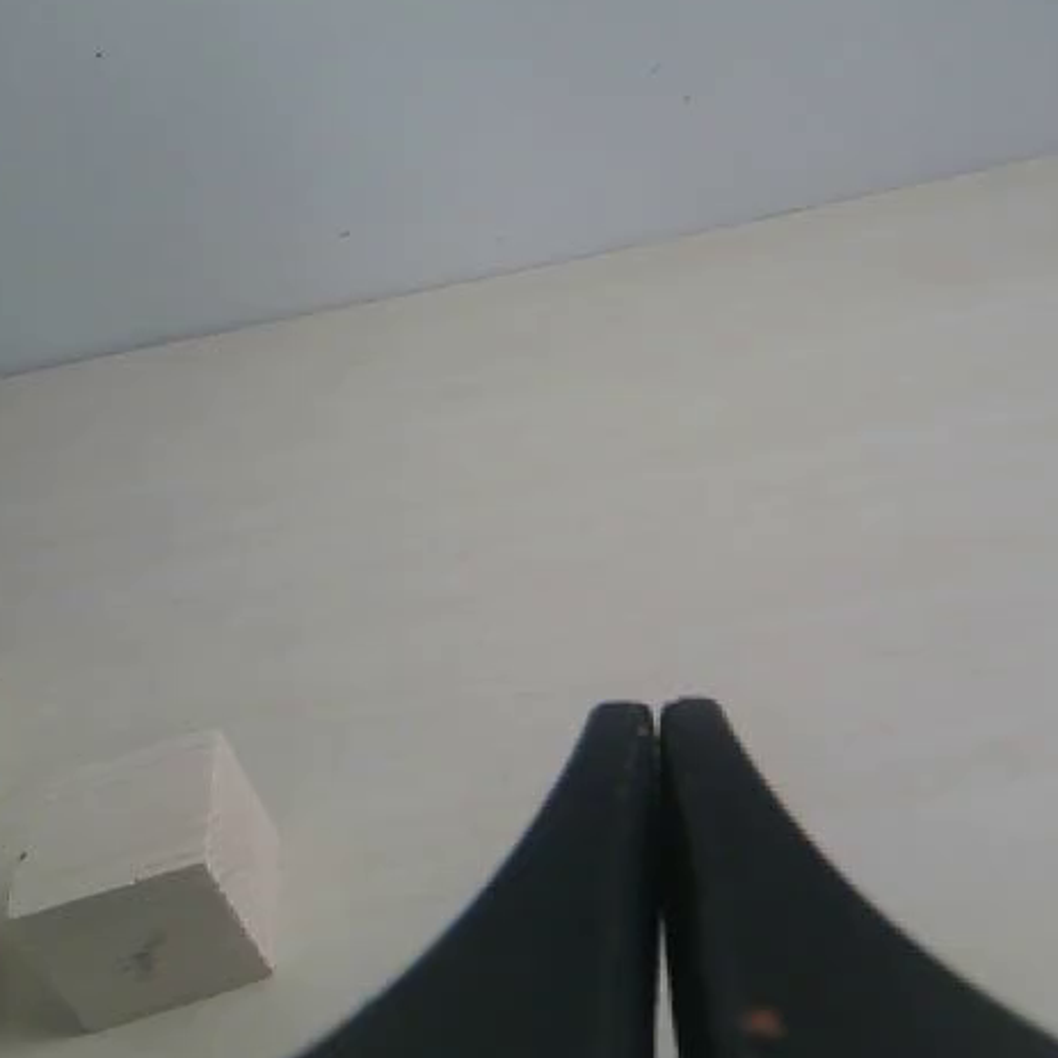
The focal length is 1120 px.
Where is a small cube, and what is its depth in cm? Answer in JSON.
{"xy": [151, 878], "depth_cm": 27.9}
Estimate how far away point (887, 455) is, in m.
0.458
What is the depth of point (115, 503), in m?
0.511
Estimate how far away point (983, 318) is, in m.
0.541
